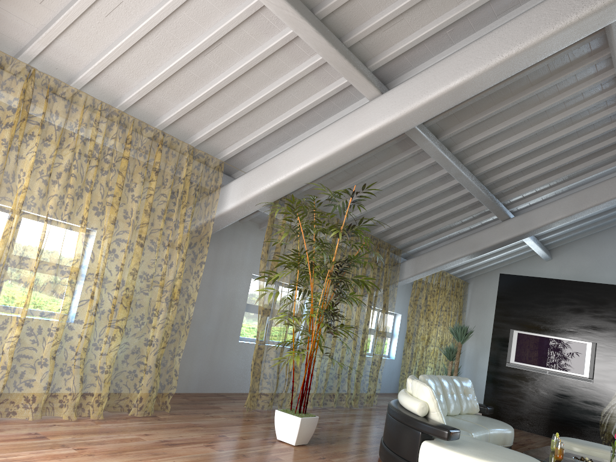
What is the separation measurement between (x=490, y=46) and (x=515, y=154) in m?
2.89

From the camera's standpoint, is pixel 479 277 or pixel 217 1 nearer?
pixel 217 1

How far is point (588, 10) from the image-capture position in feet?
12.9

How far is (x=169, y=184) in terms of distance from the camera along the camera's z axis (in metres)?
10.1

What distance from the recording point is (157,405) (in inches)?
348

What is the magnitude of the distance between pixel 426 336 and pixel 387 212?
1313cm

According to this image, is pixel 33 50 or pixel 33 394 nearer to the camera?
pixel 33 50

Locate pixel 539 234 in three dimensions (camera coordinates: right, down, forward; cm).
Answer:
(440, 7, 1012)

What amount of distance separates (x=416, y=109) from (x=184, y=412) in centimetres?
367

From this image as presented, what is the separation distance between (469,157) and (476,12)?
8.31ft

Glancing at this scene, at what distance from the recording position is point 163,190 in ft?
33.4

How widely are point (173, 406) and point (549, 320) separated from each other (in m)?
6.55

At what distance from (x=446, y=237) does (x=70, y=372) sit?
21.9 ft

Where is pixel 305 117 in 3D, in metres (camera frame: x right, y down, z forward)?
(-0.02, -1.15, 5.39)

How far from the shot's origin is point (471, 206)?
8261 millimetres

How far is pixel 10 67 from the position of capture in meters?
10.2

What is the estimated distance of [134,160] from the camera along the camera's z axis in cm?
981

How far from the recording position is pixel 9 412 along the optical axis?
8.74 metres

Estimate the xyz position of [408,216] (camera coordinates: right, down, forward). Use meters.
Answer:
(1.51, -0.22, 8.05)

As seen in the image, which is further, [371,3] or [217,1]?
[371,3]

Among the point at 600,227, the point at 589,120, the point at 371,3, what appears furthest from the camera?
the point at 600,227

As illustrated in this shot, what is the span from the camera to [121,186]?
1648 centimetres

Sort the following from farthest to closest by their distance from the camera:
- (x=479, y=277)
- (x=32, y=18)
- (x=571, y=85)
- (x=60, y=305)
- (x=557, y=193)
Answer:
(x=479, y=277), (x=60, y=305), (x=557, y=193), (x=571, y=85), (x=32, y=18)
